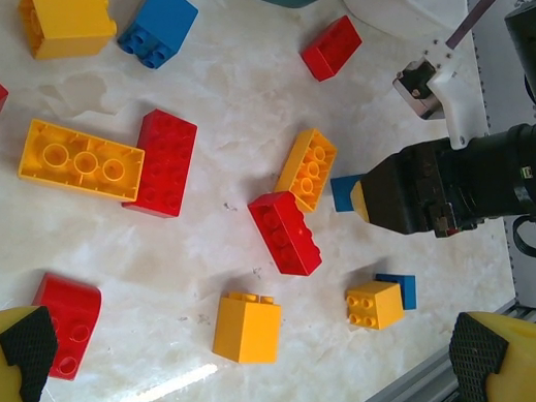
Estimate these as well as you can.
For an observer opposite the camera and looking at it, does the orange lego near (374, 302) appear to the right of the blue cube near (154, 37)?
Answer: no
Is a left pan the correct fix for the orange lego near (374, 302) being off-centre?
Answer: no
If rows were numbered upward starting from the bottom edge, which of the orange lego near (374, 302) or the blue cube near (154, 37) would be in a higher-numbered row?
Answer: the blue cube
